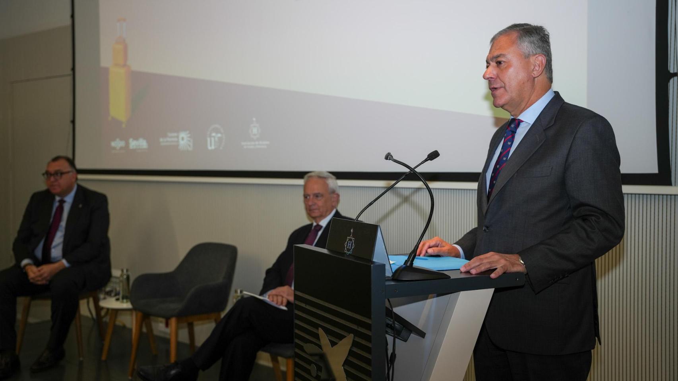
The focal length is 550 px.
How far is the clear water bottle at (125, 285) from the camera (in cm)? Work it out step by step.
Opposite edges: (125, 268), (124, 302)
Real size parallel to the image plane ≈ 25.8 cm
Size in pixels = sqrt((125 - 124)^2 + (302 - 268)^2) = 34 px
Distance from the camera = focal length * real size / size in pixels = 550 * 25.8 / 34 = 417.4 cm
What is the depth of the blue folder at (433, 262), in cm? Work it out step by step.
Opposite edges: (389, 261), (467, 262)
Real size parallel to the image plane ≈ 22.5 cm
Size in pixels = sqrt((467 - 389)^2 + (262 - 261)^2) = 78 px
Distance from the camera = focal length * real size / size in pixels = 550 * 22.5 / 78 = 158.7 cm
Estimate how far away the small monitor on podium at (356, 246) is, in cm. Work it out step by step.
Opposite edges: (327, 241), (392, 271)
Real size parallel to the image plane ≈ 19.2 cm
Size in pixels = sqrt((392 - 327)^2 + (271 - 241)^2) = 72 px
Distance from the camera = focal length * real size / size in pixels = 550 * 19.2 / 72 = 146.7 cm
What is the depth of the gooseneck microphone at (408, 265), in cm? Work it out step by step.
Opposite edges: (433, 150), (442, 279)
Real size parallel to the image plane ≈ 32.2 cm
Size in pixels = sqrt((442 - 433)^2 + (279 - 150)^2) = 129 px
Distance from the camera = focal length * real size / size in pixels = 550 * 32.2 / 129 = 137.3 cm
